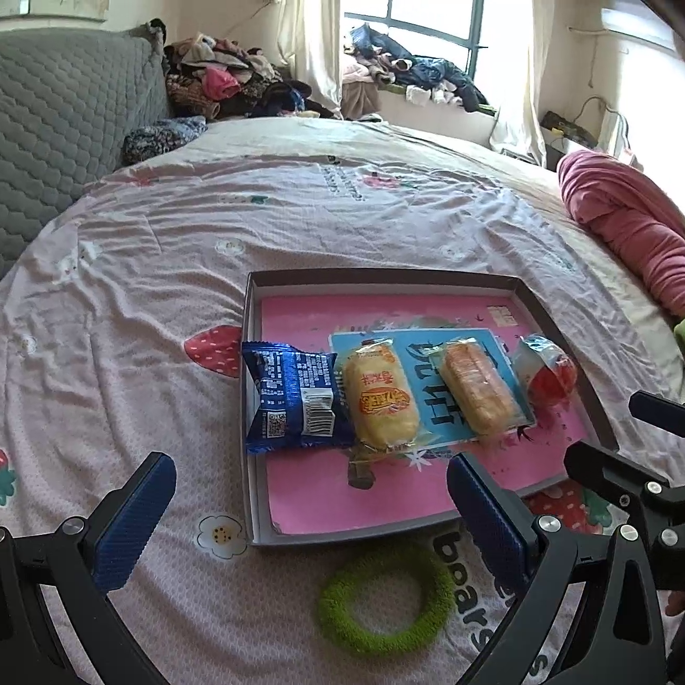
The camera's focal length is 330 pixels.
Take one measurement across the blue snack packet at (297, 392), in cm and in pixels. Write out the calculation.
Real span ≈ 6.6 cm
Edges: (296, 348), (300, 446)
Span in the image = √((300 - 296)² + (446 - 348)²) = 98 px
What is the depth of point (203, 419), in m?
0.23
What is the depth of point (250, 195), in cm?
44.4
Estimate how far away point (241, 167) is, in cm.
53.8
